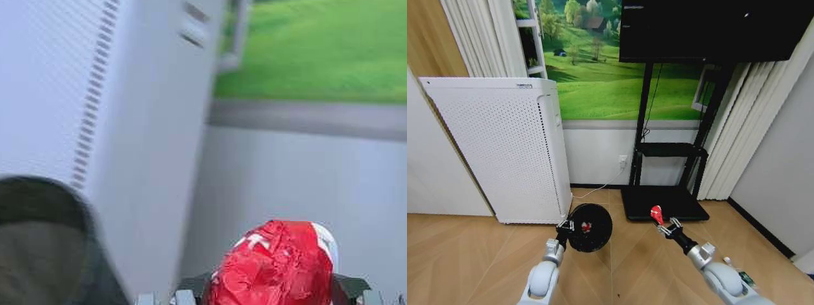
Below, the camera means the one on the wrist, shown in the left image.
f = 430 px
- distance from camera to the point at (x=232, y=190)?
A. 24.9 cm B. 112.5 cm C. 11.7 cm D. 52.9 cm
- B
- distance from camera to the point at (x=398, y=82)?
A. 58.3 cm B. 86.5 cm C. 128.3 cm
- B
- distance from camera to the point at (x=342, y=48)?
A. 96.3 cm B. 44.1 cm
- A
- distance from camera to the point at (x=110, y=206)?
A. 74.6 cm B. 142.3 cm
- A
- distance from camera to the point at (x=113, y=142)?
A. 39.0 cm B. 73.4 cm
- B
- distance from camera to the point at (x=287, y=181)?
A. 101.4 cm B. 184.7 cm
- A
